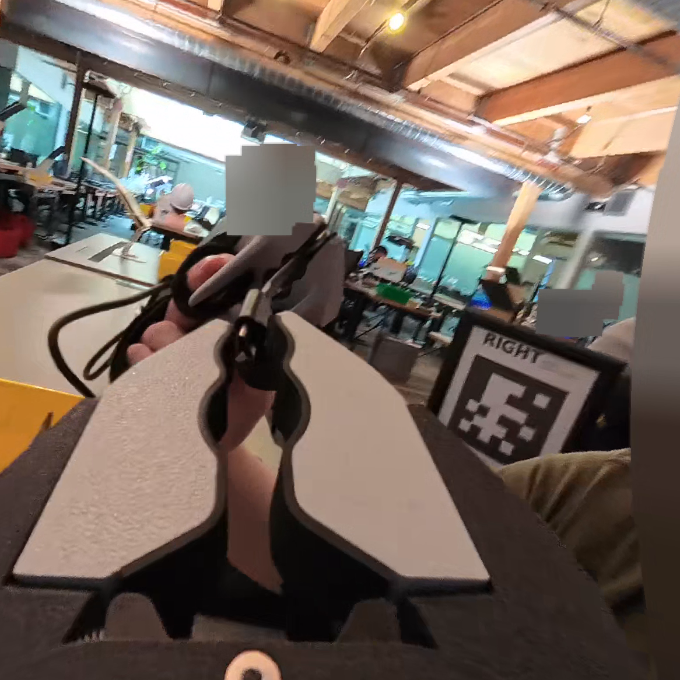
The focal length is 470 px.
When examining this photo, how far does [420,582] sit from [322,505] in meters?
0.017

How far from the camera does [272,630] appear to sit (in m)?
0.423

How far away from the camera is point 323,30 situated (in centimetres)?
490.9

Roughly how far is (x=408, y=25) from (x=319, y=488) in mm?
5802

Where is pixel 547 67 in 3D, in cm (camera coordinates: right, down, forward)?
(195.2, -263.4, 512.0)

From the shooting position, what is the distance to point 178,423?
0.277 ft

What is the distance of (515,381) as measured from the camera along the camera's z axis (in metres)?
0.820

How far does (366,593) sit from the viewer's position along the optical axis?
6.5 cm

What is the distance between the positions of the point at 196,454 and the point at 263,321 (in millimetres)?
66

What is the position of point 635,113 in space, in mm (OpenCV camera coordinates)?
(2861, -2228, 5372)

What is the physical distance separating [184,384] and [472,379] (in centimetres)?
80.3

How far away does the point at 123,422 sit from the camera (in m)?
0.082

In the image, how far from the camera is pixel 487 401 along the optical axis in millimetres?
847

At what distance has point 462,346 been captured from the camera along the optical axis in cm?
85.4

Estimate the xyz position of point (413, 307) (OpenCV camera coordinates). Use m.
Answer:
(0.676, -0.300, 4.907)

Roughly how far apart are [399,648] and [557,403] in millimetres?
803

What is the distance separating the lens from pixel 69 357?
0.905 m
